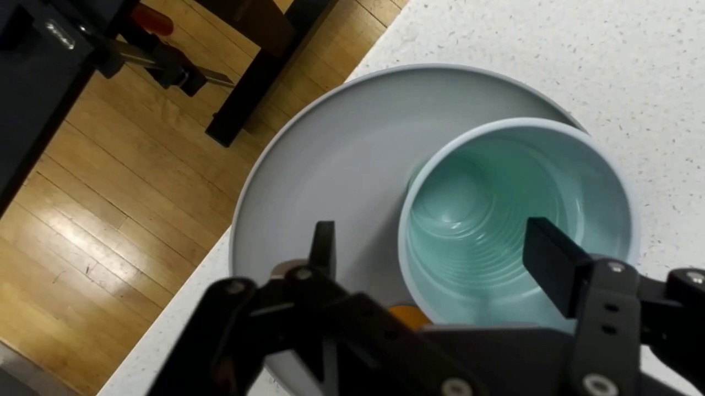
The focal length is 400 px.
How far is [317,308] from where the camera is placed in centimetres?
9.9

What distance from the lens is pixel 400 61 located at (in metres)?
0.260

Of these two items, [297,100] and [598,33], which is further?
[297,100]

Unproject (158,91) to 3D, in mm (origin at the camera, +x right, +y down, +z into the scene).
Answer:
(-545, -281, 1107)

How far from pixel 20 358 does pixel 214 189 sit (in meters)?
0.844

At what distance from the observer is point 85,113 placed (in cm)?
112.2

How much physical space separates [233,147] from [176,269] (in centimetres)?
41.2

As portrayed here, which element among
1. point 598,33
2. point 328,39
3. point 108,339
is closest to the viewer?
point 598,33

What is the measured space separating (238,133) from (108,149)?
399 millimetres

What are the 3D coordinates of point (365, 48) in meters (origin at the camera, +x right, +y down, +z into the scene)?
(0.026, -0.388, 1.077)

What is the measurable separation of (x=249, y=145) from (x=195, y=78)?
799 mm

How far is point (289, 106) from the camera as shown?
1108 millimetres

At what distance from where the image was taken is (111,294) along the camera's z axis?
1.225 metres

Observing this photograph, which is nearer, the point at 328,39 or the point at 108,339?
the point at 328,39

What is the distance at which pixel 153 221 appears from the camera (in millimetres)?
1179

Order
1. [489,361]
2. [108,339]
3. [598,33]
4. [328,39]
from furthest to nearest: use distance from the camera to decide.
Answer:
[108,339]
[328,39]
[598,33]
[489,361]

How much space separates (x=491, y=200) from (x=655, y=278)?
0.474 feet

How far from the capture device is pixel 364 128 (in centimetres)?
26.3

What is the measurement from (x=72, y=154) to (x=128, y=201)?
19.6 cm

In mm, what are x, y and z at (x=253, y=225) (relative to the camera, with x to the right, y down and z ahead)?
(-69, 22, 270)

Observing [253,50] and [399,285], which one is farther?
[253,50]

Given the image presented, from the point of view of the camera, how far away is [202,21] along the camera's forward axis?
42.39 inches

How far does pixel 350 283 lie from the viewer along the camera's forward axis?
0.286m
